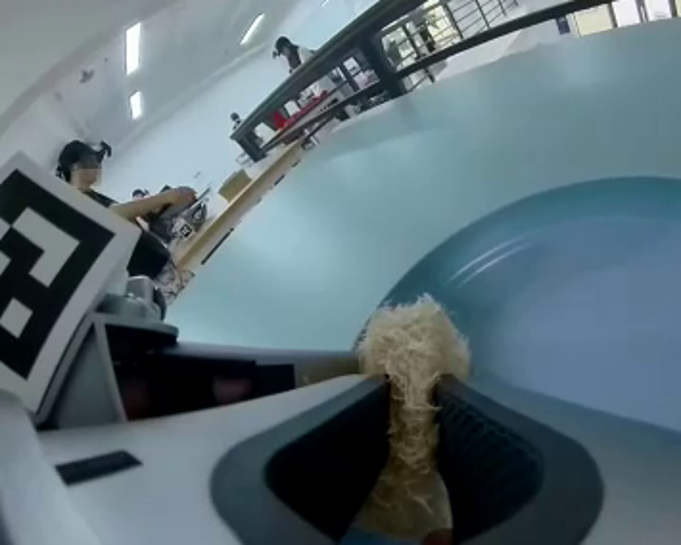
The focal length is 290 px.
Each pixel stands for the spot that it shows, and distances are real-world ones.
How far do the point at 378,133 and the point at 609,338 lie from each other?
0.558 m

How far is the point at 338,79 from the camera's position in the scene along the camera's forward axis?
8.685 ft

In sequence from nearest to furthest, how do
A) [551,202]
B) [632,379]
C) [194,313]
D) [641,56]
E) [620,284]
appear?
[632,379] → [620,284] → [551,202] → [641,56] → [194,313]

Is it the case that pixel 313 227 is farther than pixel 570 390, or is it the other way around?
pixel 313 227

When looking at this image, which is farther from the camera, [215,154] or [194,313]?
[215,154]

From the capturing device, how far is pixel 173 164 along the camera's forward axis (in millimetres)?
5128

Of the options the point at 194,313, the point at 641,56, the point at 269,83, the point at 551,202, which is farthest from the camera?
the point at 269,83

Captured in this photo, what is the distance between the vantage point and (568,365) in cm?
10.4

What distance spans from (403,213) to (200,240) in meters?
1.113

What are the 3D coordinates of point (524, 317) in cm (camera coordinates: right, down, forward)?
(9.7, 2.7, 13.3)

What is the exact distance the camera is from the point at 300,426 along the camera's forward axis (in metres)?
0.073

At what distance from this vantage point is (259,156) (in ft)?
6.454

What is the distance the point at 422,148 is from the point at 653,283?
33.6 cm

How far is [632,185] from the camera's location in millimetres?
99

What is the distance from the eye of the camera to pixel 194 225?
1.345 metres

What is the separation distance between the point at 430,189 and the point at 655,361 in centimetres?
25.2

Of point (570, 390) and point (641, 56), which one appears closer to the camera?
point (570, 390)

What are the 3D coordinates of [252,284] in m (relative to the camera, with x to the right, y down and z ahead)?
(-0.128, 0.019, 0.428)

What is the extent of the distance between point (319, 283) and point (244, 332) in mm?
114

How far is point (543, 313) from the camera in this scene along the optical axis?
12.6 centimetres

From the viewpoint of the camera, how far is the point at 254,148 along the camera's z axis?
1.936 m

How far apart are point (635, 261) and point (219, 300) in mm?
515

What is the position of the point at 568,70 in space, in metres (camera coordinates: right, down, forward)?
(0.305, -0.280, 0.251)
